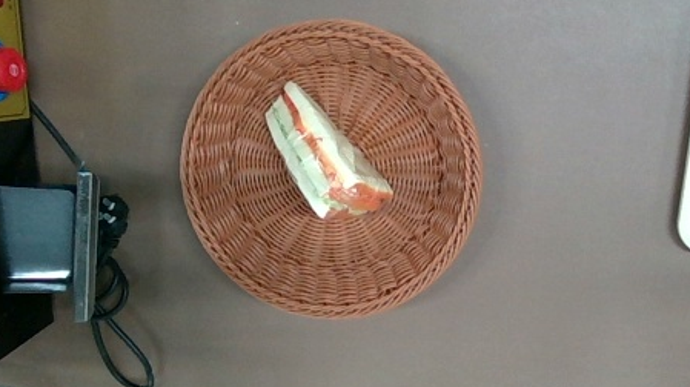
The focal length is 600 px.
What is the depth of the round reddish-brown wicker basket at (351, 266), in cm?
58.2
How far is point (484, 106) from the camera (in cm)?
61.2
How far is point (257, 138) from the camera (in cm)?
61.3
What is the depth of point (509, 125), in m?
0.615
